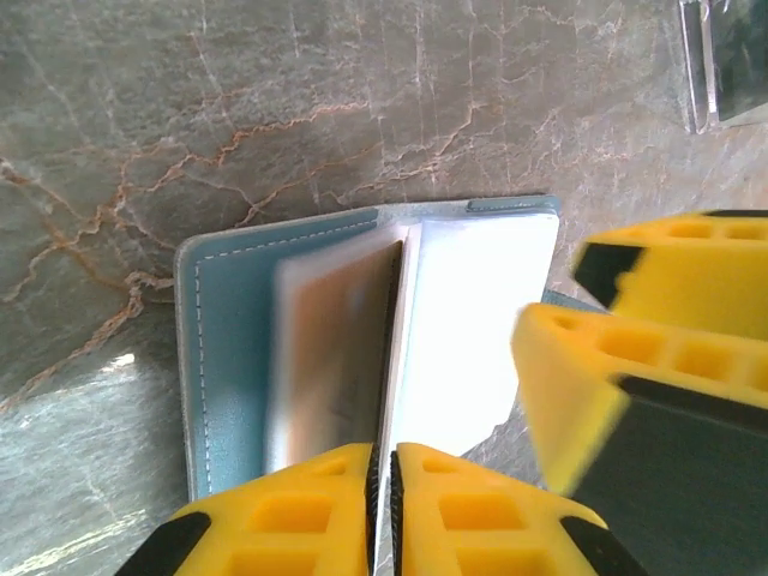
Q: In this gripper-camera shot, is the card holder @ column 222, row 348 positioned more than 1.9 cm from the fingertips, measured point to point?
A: Yes
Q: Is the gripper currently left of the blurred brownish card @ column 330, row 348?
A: No
